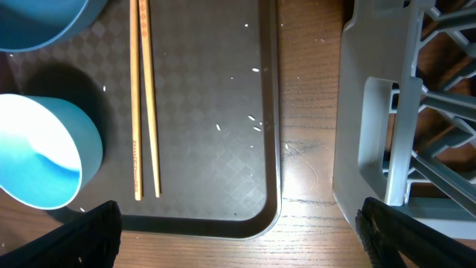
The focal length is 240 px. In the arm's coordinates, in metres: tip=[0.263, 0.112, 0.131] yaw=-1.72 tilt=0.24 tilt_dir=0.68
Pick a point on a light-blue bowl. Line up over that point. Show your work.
Light-blue bowl: at (40, 22)
Going straight down, the gripper lands at: (263, 131)
Error right in the picture ≈ -0.217 m
Error up in the picture ≈ 0.100 m
Picture right, in the arm's axes = (cos(yaw), sin(yaw)) = (cos(-1.72), sin(-1.72)) = (-0.149, -0.989)
Picture up, in the arm's axes = (-sin(yaw), cos(yaw)) = (0.989, -0.149)
Move = error right · picture right + error up · picture up = -0.217 · (-0.149, -0.989) + 0.100 · (0.989, -0.149) = (0.131, 0.200) m
Target = tip + move = (0.263, 0.112) + (0.131, 0.200) = (0.394, 0.312) m
Length of the move = √(0.131² + 0.200²) = 0.239 m
Lined up already (within 0.02 m)? 0.239 ≥ 0.02, so no
